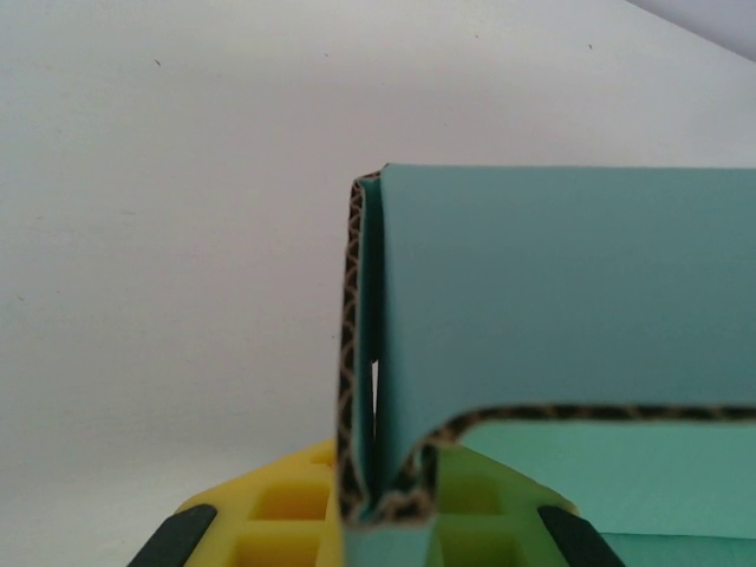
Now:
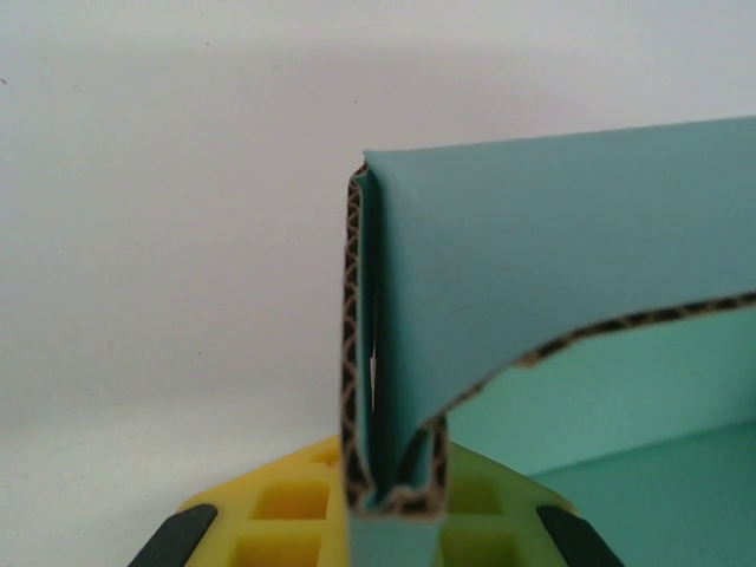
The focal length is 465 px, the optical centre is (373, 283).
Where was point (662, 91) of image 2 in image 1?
[661, 145]
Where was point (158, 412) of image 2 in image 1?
[295, 388]
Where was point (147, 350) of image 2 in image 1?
[282, 327]
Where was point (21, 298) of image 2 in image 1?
[170, 267]
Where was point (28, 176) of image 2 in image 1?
[173, 151]
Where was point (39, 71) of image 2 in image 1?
[180, 54]
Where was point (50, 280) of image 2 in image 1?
[195, 252]
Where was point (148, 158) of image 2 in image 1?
[275, 148]
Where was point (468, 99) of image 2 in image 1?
[524, 132]
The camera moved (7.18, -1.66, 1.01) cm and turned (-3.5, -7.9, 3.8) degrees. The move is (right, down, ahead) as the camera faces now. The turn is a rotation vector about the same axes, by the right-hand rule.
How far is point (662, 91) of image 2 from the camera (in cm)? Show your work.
Match in image 1: (661, 145)
Lens distortion: small
Corrected for the turn = (661, 145) rotated by (3.5, 7.9, -3.8) degrees = (754, 73)
Disparity in x = 754 − 662 = 92 px
Pixels from centre = 754 − 373 = 381 px
Depth = (focal length × move right − pixels from centre × move ahead) / disparity = (465 × 7.18 − 381 × 1.01) / 92 = (3338.7 − 384.81) / 92 = 2953.89 / 92 = 32.1 cm
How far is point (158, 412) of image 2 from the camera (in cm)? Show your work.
Match in image 1: (295, 388)
Lens distortion: small
Corrected for the turn = (295, 388) rotated by (3.5, 7.9, -3.8) degrees = (366, 360)
Disparity in x = 366 − 158 = 208 px
Pixels from centre = 366 − 373 = -7 px
Depth = (focal length × move right − pixels from centre × move ahead) / disparity = (465 × 7.18 − (-7) × 1.01) / 208 = (3338.7 − (-7.07)) / 208 = 3345.77 / 208 = 16.1 cm
